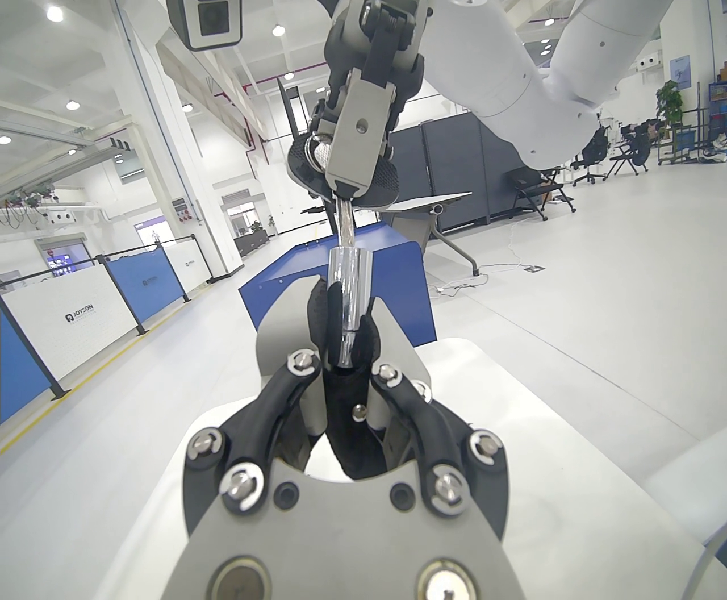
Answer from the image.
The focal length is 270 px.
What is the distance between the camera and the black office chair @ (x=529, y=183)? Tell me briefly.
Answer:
Around 3795 mm.
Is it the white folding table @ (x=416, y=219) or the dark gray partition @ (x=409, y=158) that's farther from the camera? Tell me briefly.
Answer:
The more distant is the dark gray partition.
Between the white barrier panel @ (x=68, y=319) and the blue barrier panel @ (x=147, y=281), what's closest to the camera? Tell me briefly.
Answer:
The white barrier panel.
